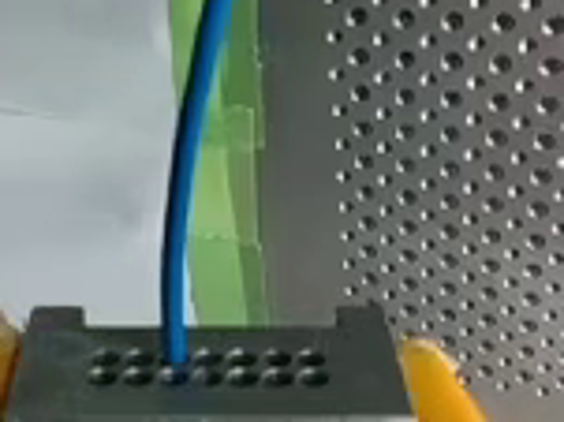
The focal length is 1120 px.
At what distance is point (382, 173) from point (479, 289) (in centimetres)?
8.6

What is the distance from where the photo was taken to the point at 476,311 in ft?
1.934

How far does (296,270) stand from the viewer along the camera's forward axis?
600 mm

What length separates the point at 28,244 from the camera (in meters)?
0.651

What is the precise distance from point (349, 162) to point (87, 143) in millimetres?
140

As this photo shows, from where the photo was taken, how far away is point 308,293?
610 mm

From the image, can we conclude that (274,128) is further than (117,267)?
No

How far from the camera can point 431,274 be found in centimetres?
58.0

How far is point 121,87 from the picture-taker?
548 millimetres

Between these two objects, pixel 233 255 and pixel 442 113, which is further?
pixel 233 255

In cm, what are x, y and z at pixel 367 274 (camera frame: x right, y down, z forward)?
(4.5, 3.3, 59.2)

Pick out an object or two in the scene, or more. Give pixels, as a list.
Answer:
- blue cable (199, 87)
- connector (211, 390)

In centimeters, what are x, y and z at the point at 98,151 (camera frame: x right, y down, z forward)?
(-9.6, -3.1, 58.2)

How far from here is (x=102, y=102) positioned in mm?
559

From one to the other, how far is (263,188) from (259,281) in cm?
6.9

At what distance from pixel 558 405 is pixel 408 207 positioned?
15.6 centimetres

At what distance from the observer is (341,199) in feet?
1.830

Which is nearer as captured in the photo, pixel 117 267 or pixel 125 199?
pixel 125 199
